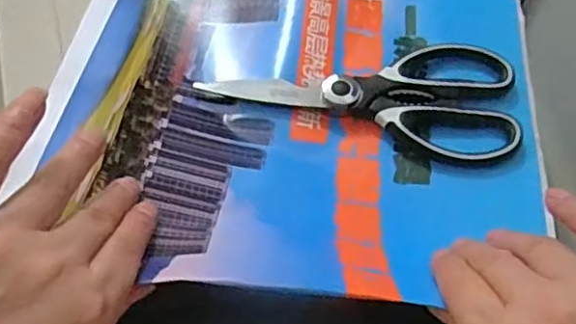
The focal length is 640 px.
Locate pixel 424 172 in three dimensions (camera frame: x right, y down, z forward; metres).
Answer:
(0.081, 0.006, 0.377)

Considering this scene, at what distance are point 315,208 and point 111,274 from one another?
13.3 centimetres

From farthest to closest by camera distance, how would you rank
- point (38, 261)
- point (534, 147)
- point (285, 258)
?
1. point (534, 147)
2. point (285, 258)
3. point (38, 261)

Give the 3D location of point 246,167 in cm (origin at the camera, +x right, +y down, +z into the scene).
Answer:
(-2.4, 0.3, 37.1)

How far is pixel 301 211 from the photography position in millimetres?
356

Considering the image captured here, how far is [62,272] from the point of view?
238 millimetres

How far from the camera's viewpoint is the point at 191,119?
0.386 meters

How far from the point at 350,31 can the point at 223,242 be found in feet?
0.618

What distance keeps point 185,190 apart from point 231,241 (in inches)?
1.83

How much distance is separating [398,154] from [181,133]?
0.426ft

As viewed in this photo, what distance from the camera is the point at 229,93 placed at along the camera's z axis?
0.401 metres

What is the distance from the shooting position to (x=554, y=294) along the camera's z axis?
0.246 meters

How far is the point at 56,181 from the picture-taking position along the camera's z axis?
0.269 m

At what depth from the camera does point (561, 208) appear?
0.285 m

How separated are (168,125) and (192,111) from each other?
0.020 metres

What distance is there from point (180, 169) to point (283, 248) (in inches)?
3.12

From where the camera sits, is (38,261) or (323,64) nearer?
(38,261)

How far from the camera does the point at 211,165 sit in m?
0.366

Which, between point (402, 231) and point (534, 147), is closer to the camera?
point (402, 231)

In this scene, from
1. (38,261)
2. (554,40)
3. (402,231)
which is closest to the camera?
(38,261)

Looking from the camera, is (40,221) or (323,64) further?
(323,64)

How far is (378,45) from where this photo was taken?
0.429 m

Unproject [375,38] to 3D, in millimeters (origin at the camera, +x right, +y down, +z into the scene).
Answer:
(59, -84, 432)
